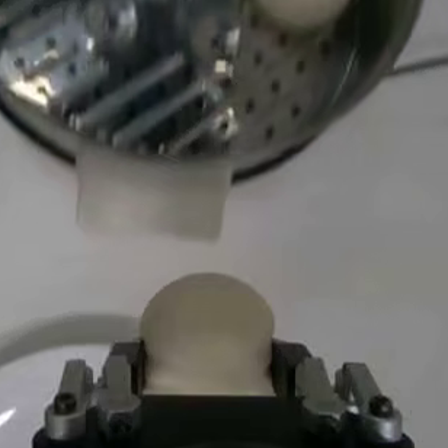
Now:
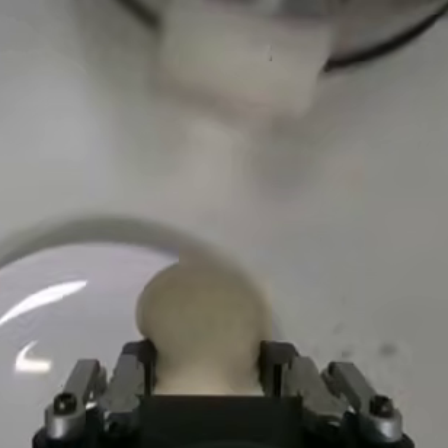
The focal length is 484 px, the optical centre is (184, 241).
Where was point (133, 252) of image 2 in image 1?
[95, 352]
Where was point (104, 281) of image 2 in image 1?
hidden
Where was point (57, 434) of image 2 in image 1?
on the gripper
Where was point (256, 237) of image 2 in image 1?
hidden
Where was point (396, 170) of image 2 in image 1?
[333, 233]
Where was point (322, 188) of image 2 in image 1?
[267, 260]
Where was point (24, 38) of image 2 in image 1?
out of view
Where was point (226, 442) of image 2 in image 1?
on the gripper
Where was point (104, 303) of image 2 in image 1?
hidden
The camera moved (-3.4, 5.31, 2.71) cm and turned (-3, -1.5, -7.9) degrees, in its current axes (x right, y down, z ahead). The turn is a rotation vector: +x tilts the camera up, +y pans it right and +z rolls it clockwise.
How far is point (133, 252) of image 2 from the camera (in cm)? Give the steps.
Match in image 1: (95, 352)
Lens distortion: small
With the camera's turn undone = (95, 352) rotated by (3, 1.5, 7.9) degrees = (96, 313)
Shift in y = 313 - 252 = 61 px
Pixels from centre = 313 - 241 = 72 px
Depth = (focal length * move down - pixels from centre * move ahead) / shift = (484 * 5.31 - 72 * 2.71) / 61 = (2570.04 - 195.12) / 61 = 2374.92 / 61 = 38.9 cm
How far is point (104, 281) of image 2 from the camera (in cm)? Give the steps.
Match in image 1: hidden, so can't triangulate
Depth ~ 39.2 cm
